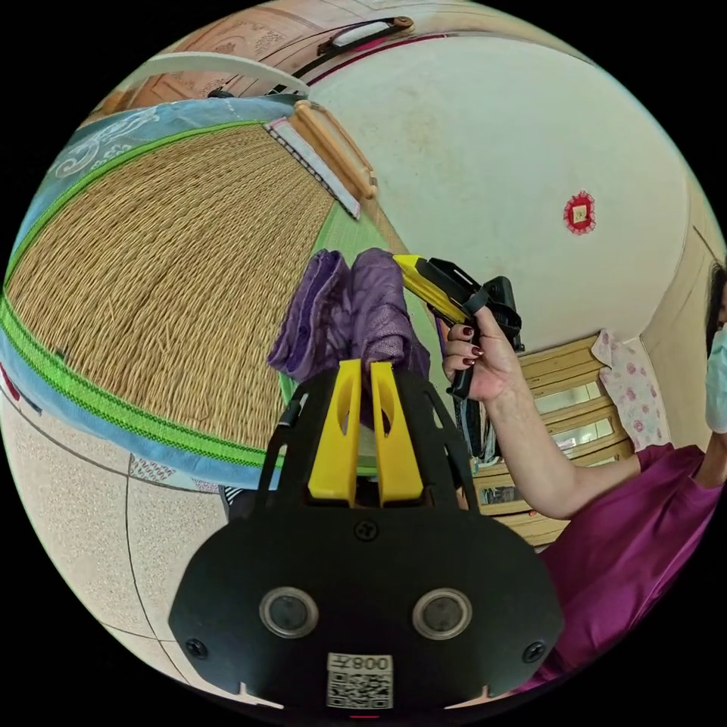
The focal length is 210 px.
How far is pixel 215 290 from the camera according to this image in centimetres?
20.1

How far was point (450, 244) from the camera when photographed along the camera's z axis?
47.23 inches

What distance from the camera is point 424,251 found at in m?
1.28

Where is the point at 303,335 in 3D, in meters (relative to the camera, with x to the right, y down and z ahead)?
(-0.080, -0.045, 0.258)

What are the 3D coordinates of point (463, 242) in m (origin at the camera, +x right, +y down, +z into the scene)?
(0.636, -0.842, 1.170)

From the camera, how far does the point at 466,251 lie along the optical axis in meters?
1.23

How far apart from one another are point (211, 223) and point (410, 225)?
4.057 feet

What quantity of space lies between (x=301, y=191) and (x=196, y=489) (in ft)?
3.54

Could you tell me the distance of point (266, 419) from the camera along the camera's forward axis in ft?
0.76

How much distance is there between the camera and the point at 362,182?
23.67 inches

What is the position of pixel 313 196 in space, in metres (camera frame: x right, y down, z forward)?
(-0.146, -0.471, 0.451)

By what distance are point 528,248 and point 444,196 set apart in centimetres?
74.1

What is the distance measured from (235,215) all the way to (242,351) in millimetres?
220

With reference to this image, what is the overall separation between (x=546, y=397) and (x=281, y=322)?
9.657ft

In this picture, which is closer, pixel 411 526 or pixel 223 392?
pixel 411 526

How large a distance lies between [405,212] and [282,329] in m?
1.20

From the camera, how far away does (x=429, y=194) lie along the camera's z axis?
90.0 cm

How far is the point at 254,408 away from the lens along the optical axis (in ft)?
0.73

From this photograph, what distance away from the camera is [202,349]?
179mm

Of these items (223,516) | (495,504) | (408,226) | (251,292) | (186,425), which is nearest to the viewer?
(186,425)

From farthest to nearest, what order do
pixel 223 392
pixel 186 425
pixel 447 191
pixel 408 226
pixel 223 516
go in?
pixel 408 226
pixel 447 191
pixel 223 516
pixel 223 392
pixel 186 425

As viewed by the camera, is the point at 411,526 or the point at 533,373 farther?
the point at 533,373

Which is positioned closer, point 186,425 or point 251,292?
point 186,425
